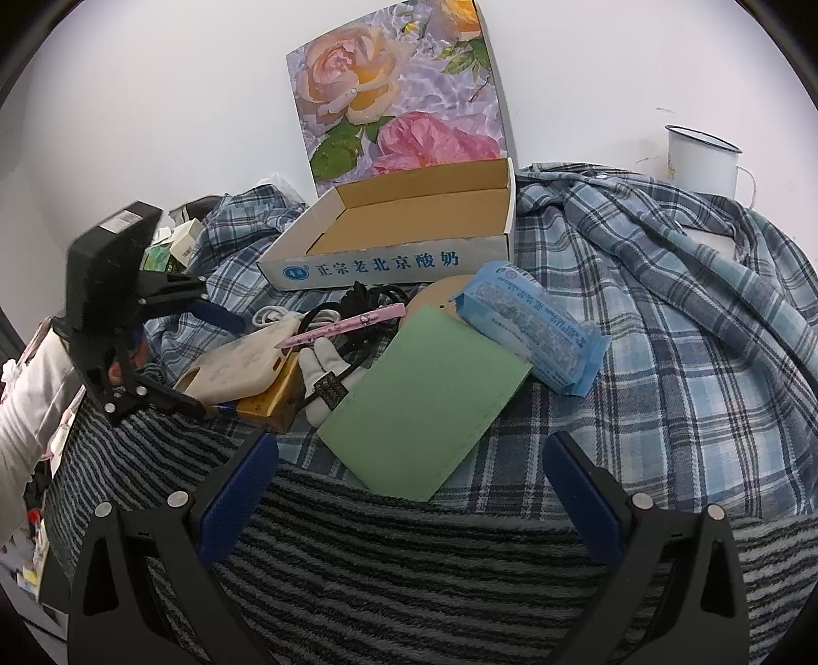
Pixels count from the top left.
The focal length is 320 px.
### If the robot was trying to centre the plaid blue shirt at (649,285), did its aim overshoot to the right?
no

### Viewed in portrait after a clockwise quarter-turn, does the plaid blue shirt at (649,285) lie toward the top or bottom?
bottom

